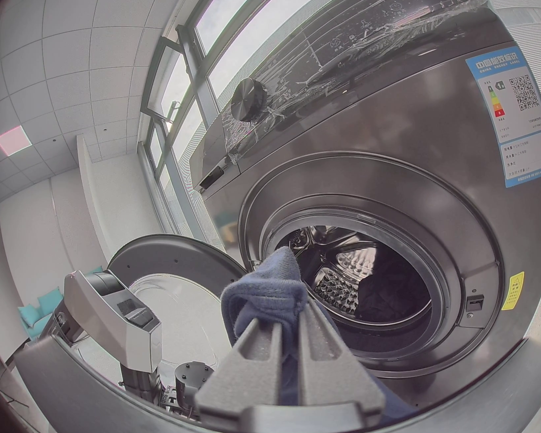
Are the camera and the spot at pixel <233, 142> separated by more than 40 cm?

no

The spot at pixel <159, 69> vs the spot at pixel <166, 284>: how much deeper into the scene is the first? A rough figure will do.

Approximately 113 cm.

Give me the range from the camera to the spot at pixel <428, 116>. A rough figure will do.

9 cm, roughly.

